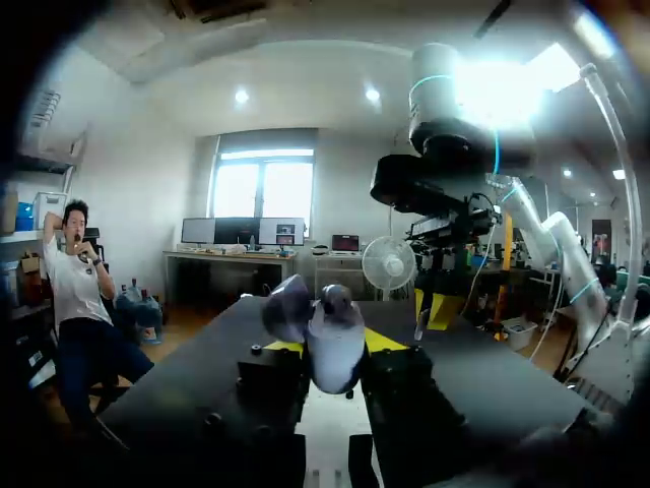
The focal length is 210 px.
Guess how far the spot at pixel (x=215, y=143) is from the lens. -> 271.6 cm
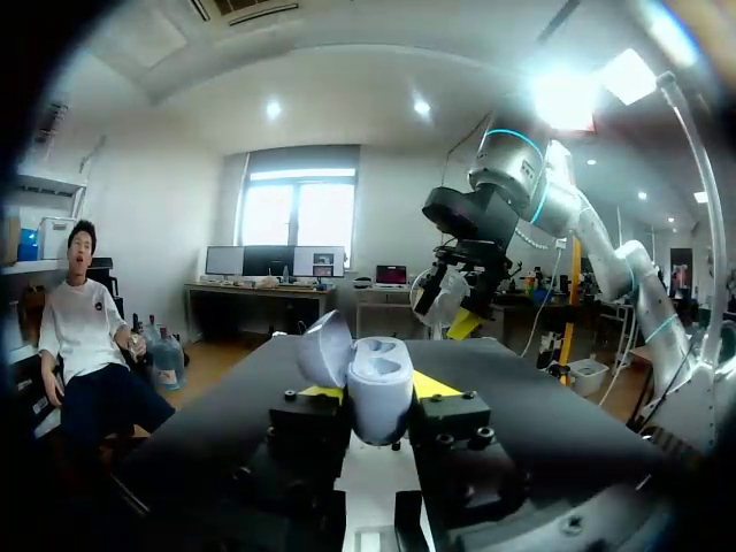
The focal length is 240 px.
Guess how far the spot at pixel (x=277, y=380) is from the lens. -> 39.9 cm
